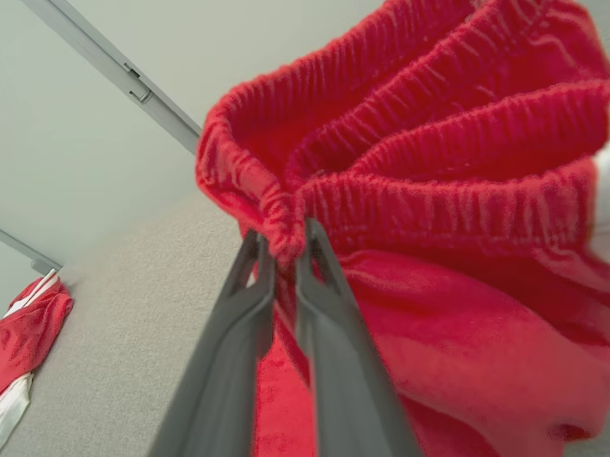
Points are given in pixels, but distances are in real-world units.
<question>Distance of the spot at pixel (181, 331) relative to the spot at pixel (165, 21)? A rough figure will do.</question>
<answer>Looks like 0.49 meters.</answer>
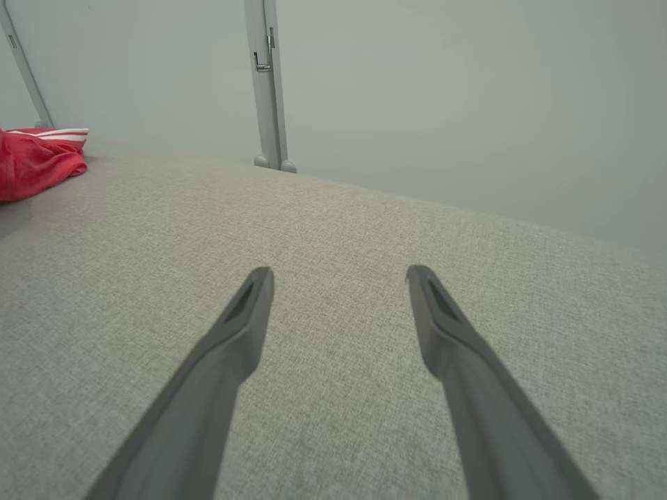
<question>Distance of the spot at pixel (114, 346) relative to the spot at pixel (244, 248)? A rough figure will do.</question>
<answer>Looks like 0.10 meters.</answer>
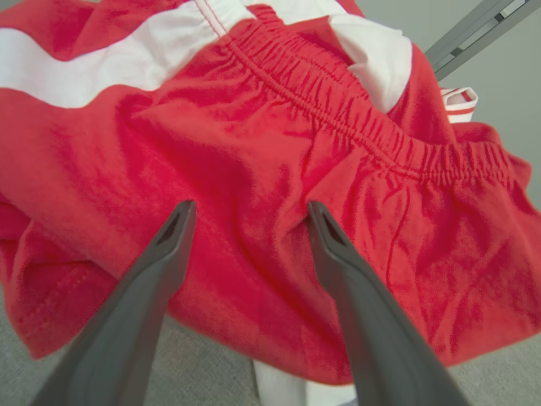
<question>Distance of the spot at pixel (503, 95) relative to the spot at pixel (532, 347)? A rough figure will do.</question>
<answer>Looks like 0.46 meters.</answer>
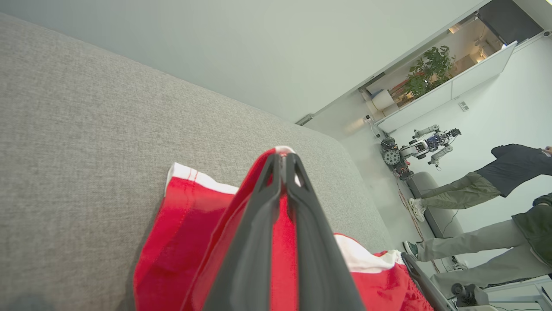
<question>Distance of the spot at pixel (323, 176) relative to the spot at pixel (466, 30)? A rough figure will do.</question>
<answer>Looks like 3.88 meters.</answer>
